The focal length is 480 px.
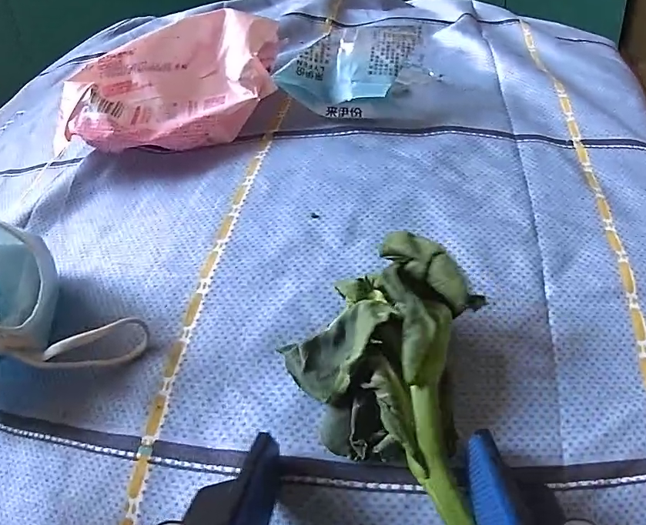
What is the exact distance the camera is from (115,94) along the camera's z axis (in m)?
0.222

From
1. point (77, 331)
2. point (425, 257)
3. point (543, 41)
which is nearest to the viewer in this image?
point (425, 257)

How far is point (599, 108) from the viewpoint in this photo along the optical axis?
23.2 centimetres

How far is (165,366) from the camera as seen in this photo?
0.495ft

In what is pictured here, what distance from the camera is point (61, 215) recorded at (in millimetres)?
226

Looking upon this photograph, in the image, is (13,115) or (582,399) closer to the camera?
(582,399)

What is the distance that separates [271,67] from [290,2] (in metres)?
0.200

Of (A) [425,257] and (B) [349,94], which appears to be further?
(B) [349,94]

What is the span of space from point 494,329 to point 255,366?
0.078 meters

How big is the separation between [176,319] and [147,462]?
53mm

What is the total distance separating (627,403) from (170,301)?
161 mm

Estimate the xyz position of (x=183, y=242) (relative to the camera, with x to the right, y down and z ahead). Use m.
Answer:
(-0.058, -0.009, 0.192)

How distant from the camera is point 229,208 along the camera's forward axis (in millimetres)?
202

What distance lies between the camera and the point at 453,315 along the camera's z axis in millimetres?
124

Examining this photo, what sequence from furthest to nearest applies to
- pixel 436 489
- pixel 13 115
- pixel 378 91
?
pixel 13 115
pixel 378 91
pixel 436 489

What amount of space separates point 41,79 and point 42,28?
1.698 feet

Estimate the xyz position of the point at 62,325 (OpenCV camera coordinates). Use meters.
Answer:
(-0.107, 0.022, 0.172)

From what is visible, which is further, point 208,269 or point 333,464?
point 208,269

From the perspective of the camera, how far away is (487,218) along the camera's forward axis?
0.588 ft

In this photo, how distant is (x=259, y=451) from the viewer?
0.108 m

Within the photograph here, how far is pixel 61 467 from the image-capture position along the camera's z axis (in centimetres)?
12.9

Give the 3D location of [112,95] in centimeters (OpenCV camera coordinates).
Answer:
(-11.1, -8.9, 22.0)

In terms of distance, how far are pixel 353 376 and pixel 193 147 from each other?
16.9cm
